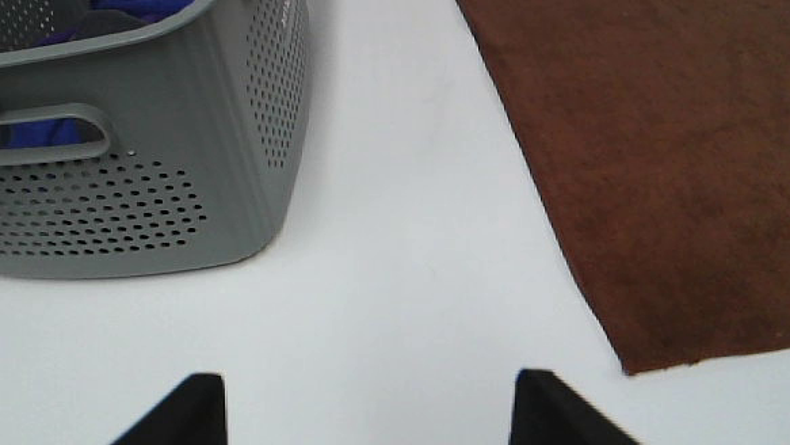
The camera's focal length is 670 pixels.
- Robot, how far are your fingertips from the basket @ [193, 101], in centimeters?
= 27.8
